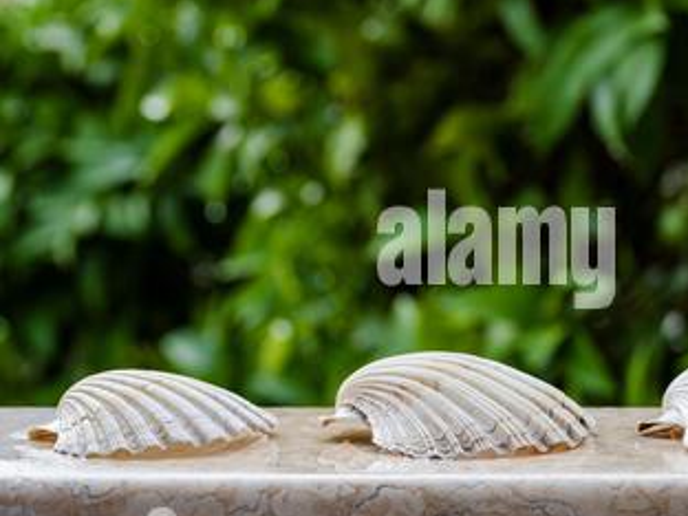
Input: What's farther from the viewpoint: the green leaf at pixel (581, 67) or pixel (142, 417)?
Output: The green leaf at pixel (581, 67)
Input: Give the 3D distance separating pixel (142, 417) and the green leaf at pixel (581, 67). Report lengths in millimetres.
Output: 522 mm
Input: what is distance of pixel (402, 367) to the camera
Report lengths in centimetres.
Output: 90 cm
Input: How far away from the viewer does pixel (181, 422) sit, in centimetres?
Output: 88 cm
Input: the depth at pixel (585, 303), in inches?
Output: 59 in
